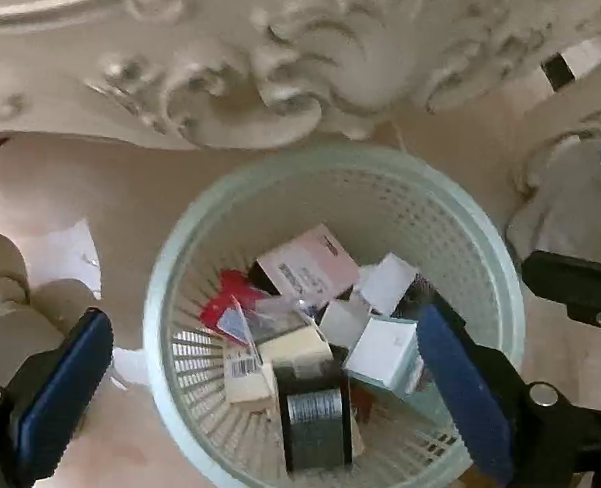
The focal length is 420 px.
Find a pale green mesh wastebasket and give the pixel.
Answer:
(481, 238)

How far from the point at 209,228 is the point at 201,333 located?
0.083 m

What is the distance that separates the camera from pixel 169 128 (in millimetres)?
189

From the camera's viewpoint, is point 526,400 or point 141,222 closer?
point 526,400

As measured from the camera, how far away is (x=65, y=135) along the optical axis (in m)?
0.178

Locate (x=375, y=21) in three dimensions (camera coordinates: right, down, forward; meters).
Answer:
(0.032, -0.088, 0.149)

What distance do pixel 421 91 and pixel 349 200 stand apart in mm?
136

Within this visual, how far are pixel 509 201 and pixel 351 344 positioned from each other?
0.401m

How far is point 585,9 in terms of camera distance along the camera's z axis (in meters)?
0.188

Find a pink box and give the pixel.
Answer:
(309, 269)

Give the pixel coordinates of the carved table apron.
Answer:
(264, 62)

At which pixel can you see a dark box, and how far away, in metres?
[318, 424], 0.238 metres

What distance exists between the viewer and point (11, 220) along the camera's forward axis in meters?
0.470

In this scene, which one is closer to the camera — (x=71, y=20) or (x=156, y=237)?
(x=71, y=20)

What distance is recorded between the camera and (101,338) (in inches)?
3.86

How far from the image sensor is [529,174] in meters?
0.522

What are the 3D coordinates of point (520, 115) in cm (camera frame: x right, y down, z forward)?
(37.3, -20.4, 60.7)

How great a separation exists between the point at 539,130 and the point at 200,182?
44.8 cm

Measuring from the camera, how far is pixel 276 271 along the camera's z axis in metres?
0.337

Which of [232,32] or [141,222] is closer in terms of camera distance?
[232,32]

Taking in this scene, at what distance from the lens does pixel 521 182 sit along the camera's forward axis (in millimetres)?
549
